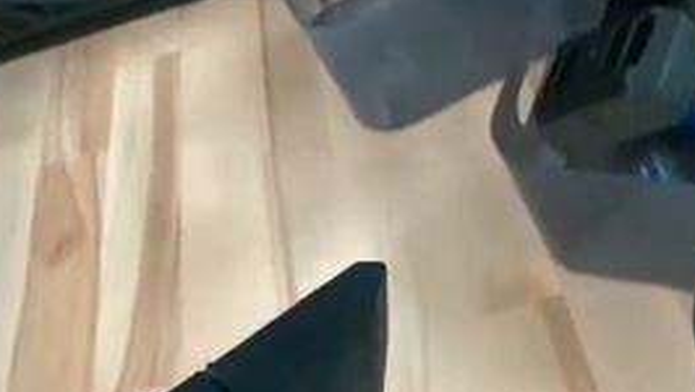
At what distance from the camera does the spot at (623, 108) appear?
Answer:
24.2 centimeters
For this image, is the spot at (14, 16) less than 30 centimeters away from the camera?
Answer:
No
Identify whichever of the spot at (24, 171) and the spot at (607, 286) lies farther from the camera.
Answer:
The spot at (24, 171)
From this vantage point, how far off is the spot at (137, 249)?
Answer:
46.4 centimeters
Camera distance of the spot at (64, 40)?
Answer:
60.0 centimeters
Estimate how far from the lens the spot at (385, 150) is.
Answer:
45.2 centimeters
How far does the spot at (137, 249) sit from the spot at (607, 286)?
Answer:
24.3 centimeters
